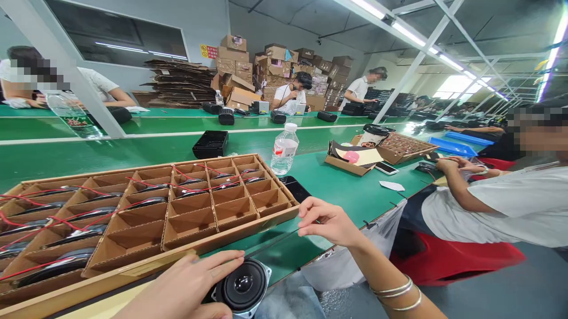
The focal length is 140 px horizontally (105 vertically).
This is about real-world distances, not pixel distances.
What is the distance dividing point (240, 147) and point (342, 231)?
0.58 m

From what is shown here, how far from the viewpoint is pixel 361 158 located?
0.57 metres

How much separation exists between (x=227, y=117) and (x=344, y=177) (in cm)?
84.9

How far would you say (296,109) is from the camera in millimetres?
1465

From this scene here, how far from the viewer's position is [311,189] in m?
0.41

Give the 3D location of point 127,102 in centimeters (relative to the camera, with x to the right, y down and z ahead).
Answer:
(-126.1, -61.2, 111.2)

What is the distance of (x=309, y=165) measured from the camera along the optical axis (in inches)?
21.60

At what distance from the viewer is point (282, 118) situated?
1.09 metres

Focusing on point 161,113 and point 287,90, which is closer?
point 161,113

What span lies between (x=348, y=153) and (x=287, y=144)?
33.1 cm

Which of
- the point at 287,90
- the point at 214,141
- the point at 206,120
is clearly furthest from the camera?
the point at 287,90

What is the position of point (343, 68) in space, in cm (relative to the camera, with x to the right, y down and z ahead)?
(168.6, -340.6, 387.6)

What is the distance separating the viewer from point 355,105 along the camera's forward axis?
1.90m

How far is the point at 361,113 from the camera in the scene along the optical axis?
196.5cm

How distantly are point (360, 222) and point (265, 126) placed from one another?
1297 millimetres

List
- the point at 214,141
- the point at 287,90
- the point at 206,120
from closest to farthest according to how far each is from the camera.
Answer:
1. the point at 214,141
2. the point at 206,120
3. the point at 287,90

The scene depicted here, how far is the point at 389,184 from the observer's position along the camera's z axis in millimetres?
504

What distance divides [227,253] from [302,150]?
22.83 inches

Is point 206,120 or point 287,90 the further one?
point 287,90

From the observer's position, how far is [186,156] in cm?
53.9

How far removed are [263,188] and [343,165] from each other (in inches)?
13.27

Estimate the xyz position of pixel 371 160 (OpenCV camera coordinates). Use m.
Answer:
(0.356, 0.004, 0.559)
